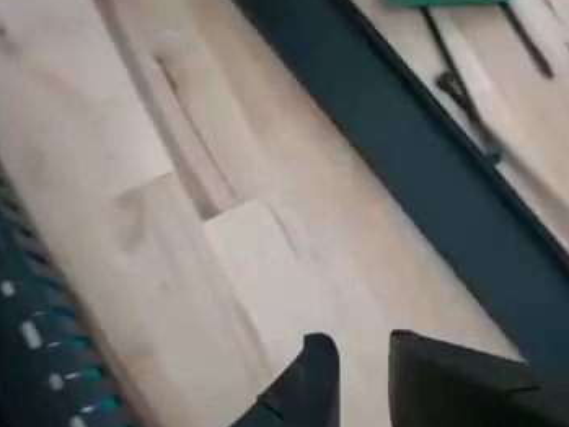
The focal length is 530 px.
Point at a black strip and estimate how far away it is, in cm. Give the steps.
Location: (568, 331)
Opposite edges: (385, 184), (456, 123)
Apparent span = sqrt((456 - 385)^2 + (184 - 123)^2) = 94 px
Physical span: about 5.2 cm
Distance from the camera = focal length * physical span / apparent span = 530 * 5.2 / 94 = 29.3 cm
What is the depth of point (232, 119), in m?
0.278
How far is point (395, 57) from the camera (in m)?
0.291
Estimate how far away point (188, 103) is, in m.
0.278
